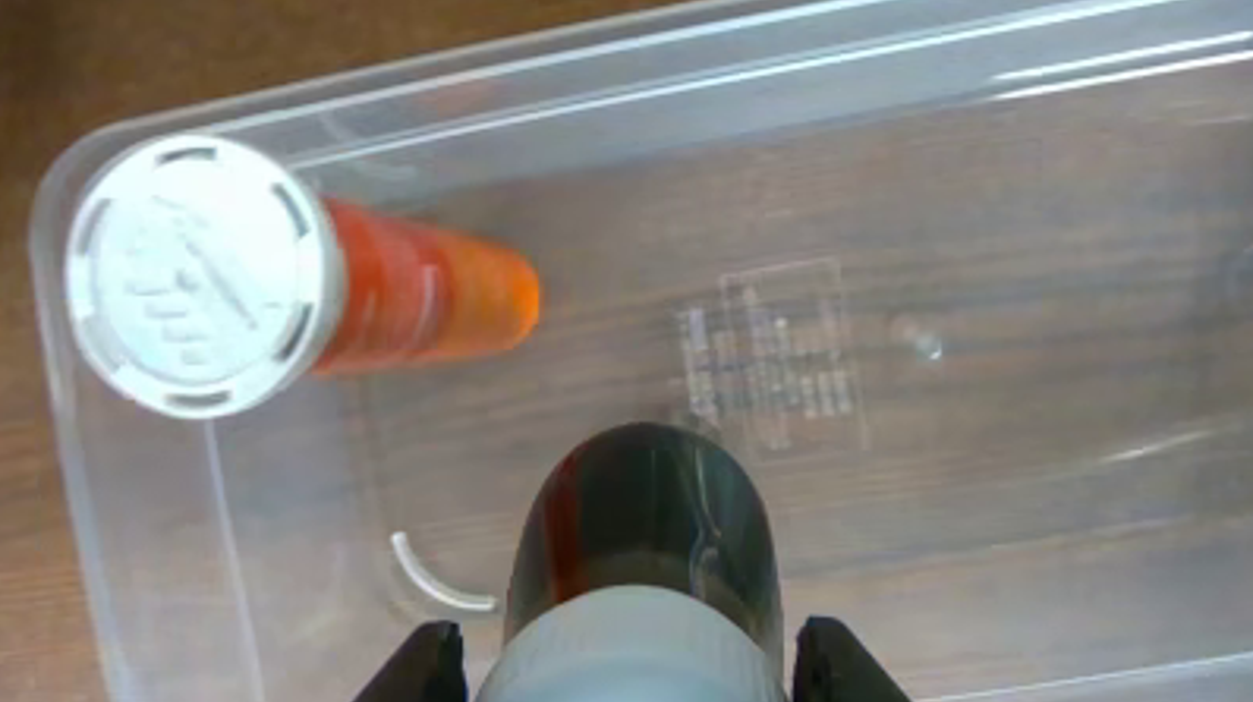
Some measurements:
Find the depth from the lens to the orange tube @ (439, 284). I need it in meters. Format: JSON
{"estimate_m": 0.173}
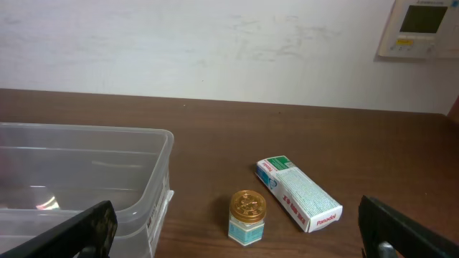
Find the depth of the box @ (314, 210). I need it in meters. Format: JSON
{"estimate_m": 0.273}
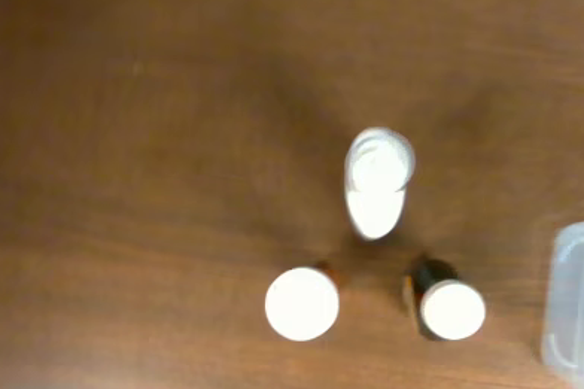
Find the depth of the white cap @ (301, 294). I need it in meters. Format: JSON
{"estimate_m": 0.234}
